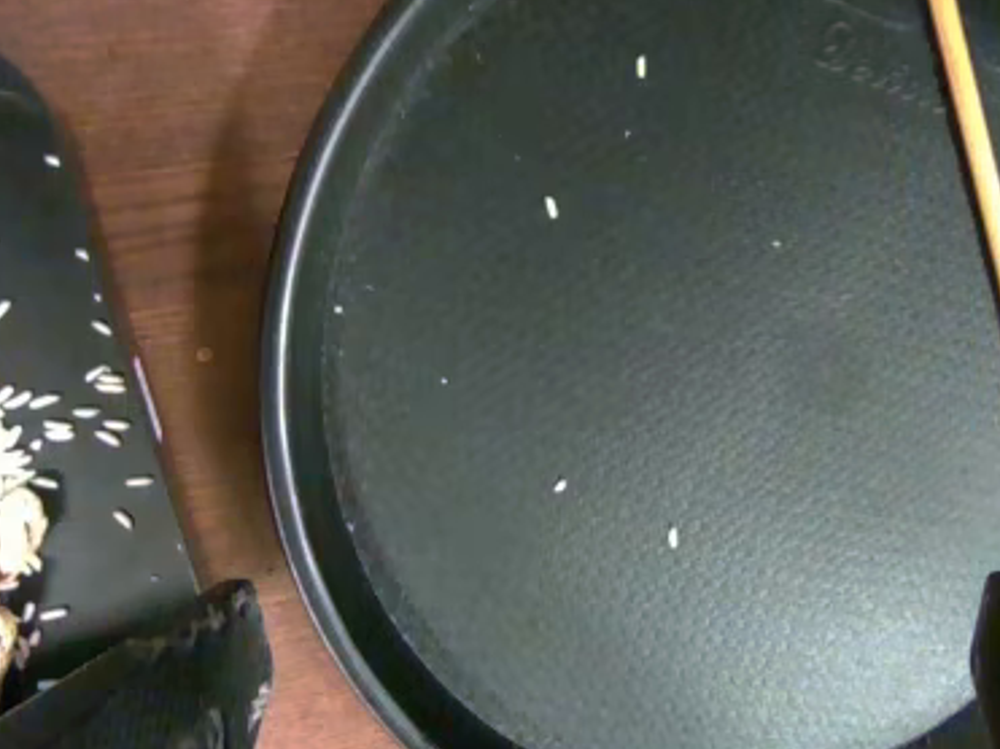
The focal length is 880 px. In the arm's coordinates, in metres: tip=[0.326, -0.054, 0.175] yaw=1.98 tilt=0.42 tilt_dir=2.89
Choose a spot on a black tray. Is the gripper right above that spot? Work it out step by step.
Black tray: pixel (688, 351)
Spot straight below the gripper: (464, 350)
Error right in the picture ≈ 0.074 m
Error up in the picture ≈ -0.003 m
Picture right, in the arm's axes = (cos(yaw), sin(yaw)) = (cos(1.98), sin(1.98)) = (-0.398, 0.917)
Picture up, in the arm's axes = (-sin(yaw), cos(yaw)) = (-0.917, -0.398)
Move = error right × picture right + error up × picture up = 0.074 × (-0.398, 0.917) + (-0.003) × (-0.917, -0.398) = (-0.027, 0.069) m
New position = tip + move = (0.326, -0.054) + (-0.027, 0.069) = (0.299, 0.015) m
Distance to move = √((-0.027)² + 0.069²) = 0.074 m
Lined up (within 0.02 m)? 0.074 ≥ 0.02, so no
